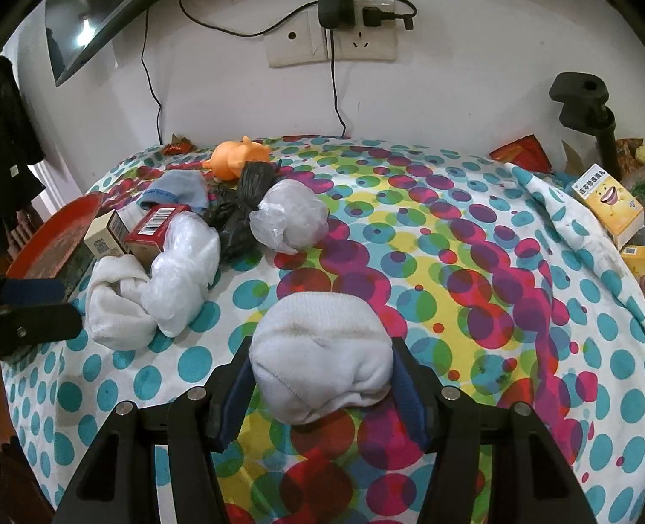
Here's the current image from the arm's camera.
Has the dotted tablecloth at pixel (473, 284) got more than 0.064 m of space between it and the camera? yes
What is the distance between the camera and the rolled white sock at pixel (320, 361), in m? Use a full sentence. The depth of the rolled white sock at pixel (320, 361) is 0.09 m.
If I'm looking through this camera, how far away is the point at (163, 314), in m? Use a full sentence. Seen from the camera, the point at (163, 314) lies at a depth of 0.13 m.
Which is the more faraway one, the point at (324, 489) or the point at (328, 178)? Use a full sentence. In this photo, of the point at (324, 489) and the point at (328, 178), the more distant one is the point at (328, 178).
